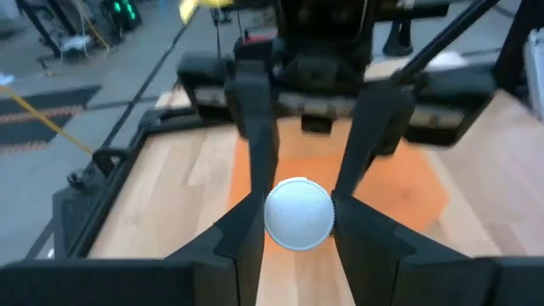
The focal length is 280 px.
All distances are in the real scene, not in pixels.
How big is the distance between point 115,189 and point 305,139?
34.0 cm

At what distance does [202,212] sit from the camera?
41.8 cm

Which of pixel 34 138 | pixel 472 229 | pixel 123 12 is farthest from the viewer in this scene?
pixel 123 12

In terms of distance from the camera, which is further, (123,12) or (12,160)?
(123,12)

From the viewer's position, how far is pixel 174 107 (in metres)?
0.615

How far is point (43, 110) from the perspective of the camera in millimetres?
2607

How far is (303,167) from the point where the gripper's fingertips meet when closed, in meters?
0.346

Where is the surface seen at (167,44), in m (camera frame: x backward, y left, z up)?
(-3.423, 1.344, 1.389)

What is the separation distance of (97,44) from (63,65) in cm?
51.0

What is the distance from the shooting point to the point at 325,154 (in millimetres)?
466

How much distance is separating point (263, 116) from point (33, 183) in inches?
93.38

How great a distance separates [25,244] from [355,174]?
201.2cm

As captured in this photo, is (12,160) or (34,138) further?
(34,138)

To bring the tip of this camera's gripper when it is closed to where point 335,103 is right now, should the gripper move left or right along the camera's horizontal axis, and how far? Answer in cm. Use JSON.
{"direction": "right", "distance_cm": 2.8}

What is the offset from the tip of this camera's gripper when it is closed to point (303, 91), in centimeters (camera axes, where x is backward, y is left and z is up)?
(-6.5, -0.9, 6.0)

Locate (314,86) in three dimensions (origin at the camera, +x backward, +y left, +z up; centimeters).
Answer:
(-16.9, -2.5, 4.3)

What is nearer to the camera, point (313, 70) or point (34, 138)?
point (313, 70)

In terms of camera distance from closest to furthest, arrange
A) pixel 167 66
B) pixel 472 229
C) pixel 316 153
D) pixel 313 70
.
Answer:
pixel 313 70
pixel 472 229
pixel 316 153
pixel 167 66

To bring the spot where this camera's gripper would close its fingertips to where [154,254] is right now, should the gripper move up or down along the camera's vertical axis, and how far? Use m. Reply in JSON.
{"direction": "down", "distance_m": 0.117}

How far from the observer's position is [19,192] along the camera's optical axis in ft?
5.953

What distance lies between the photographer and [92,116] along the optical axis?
7.847 ft

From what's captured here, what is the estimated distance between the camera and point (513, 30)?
1.513 ft

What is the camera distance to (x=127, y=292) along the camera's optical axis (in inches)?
1.43

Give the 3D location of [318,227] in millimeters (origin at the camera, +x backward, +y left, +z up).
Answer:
(-96, -15, -25)

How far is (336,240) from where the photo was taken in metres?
0.100

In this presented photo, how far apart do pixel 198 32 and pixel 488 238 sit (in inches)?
150.24

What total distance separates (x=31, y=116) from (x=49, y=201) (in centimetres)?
140.6
